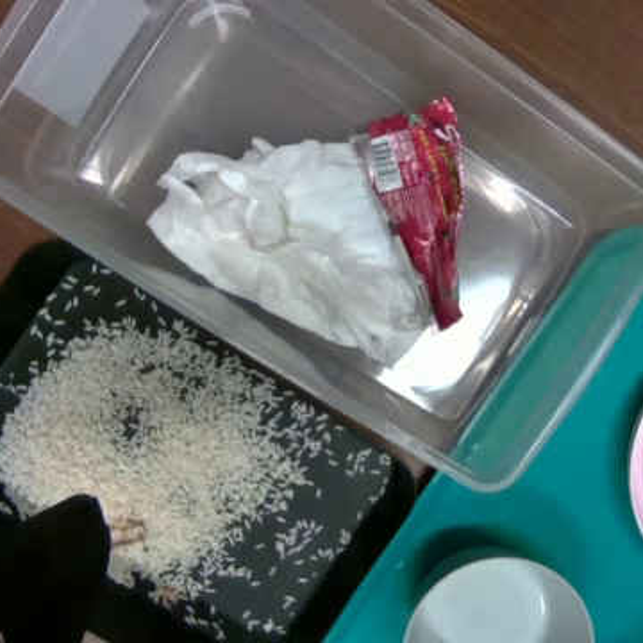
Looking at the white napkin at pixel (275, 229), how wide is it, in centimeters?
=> 15cm
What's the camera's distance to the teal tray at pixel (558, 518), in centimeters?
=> 40cm
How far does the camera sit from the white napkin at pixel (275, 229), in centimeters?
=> 34cm
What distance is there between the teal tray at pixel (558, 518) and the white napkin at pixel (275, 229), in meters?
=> 0.27m
